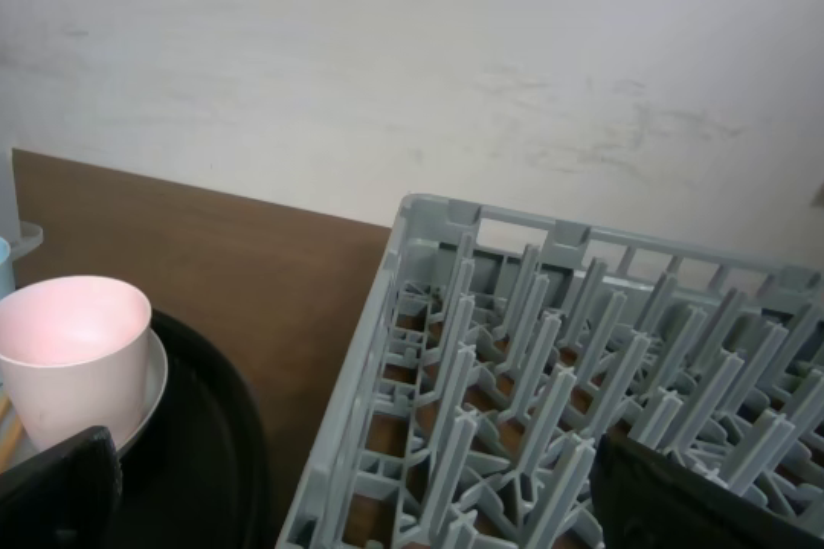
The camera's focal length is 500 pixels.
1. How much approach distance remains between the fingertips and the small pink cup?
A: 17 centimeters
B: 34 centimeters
A: 17 centimeters
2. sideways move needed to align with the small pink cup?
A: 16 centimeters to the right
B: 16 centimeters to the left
B: 16 centimeters to the left
